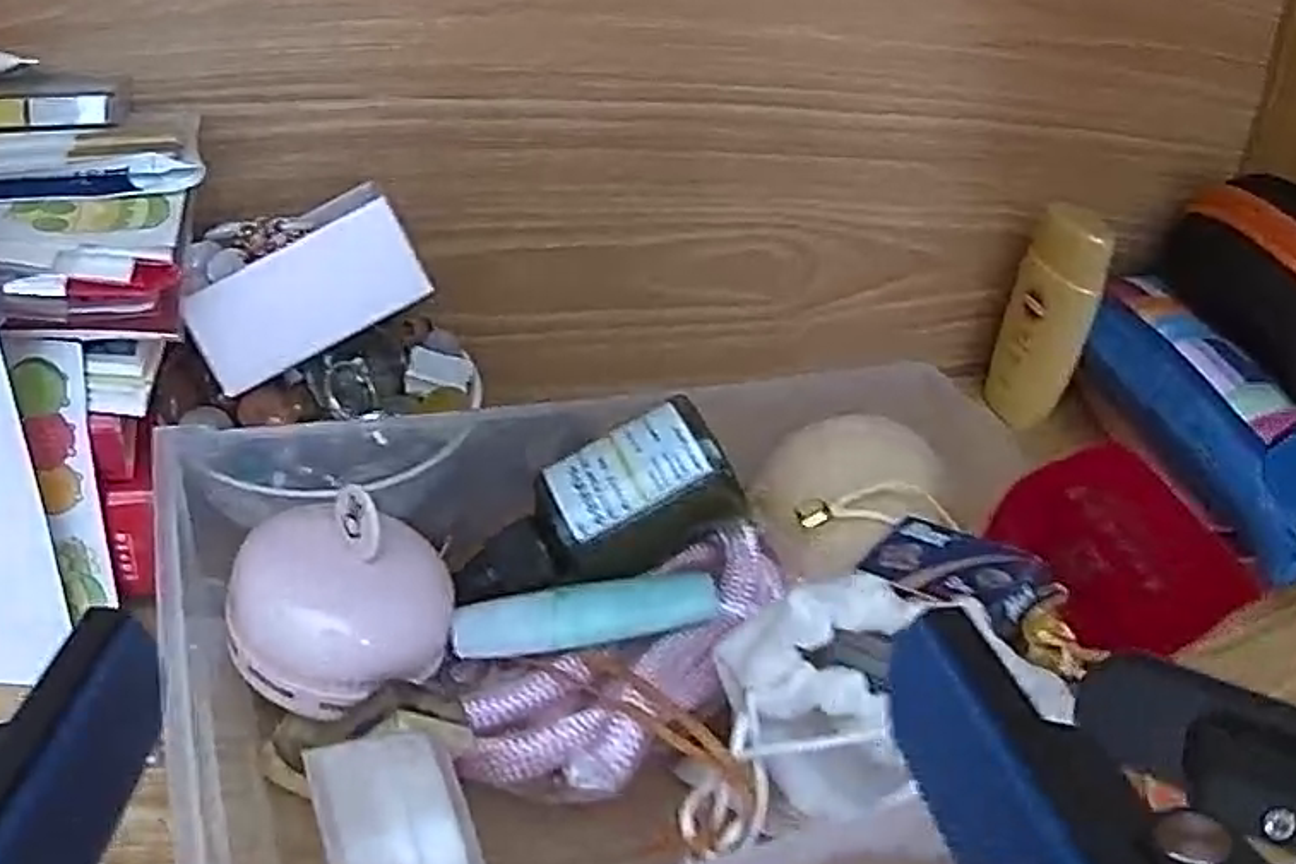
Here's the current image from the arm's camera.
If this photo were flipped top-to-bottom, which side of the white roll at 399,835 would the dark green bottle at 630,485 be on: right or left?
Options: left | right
right
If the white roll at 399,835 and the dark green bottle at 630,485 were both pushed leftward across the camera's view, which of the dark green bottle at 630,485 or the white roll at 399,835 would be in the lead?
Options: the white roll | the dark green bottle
the white roll
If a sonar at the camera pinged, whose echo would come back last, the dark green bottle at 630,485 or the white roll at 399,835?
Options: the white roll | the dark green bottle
the dark green bottle
